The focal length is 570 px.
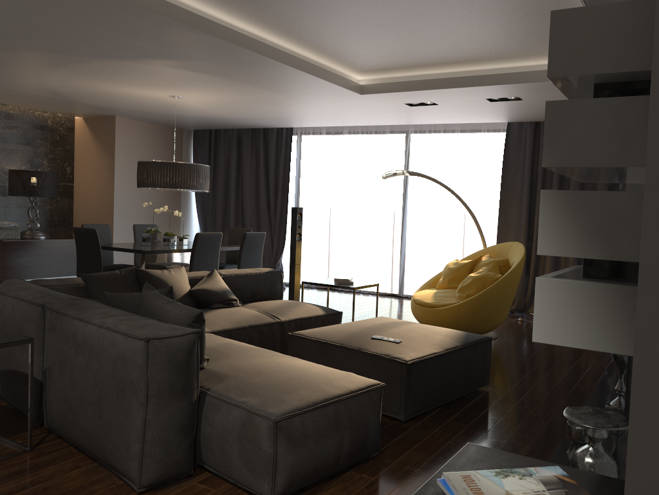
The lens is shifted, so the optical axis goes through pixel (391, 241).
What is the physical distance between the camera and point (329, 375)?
288 centimetres

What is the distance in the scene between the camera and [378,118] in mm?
7538

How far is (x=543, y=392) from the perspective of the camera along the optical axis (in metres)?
4.10

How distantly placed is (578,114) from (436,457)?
226 cm

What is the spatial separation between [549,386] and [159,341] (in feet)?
9.65

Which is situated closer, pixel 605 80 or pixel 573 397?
pixel 605 80

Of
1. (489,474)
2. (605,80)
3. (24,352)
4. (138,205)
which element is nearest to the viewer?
(605,80)

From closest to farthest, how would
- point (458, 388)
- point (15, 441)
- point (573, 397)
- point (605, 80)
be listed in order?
point (605, 80)
point (15, 441)
point (458, 388)
point (573, 397)

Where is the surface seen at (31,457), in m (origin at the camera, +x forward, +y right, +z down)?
(2.72, -1.73, 1.03)

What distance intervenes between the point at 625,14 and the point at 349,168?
25.7 ft

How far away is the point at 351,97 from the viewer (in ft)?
20.3

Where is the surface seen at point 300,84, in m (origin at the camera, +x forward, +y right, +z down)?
(5.67, -0.92, -1.58)

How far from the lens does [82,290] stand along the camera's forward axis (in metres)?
3.95

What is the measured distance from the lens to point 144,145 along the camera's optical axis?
8793 mm

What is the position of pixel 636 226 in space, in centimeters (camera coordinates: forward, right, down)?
(108, 47, -3)

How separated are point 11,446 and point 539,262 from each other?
6081mm

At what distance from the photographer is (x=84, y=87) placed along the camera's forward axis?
250 inches

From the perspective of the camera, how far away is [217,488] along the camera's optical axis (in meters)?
2.49

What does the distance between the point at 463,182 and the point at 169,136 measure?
4.87 metres

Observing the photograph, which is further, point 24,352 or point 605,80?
point 24,352

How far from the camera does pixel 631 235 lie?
1.08m

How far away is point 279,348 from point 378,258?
445 centimetres

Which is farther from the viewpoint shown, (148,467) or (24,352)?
(24,352)
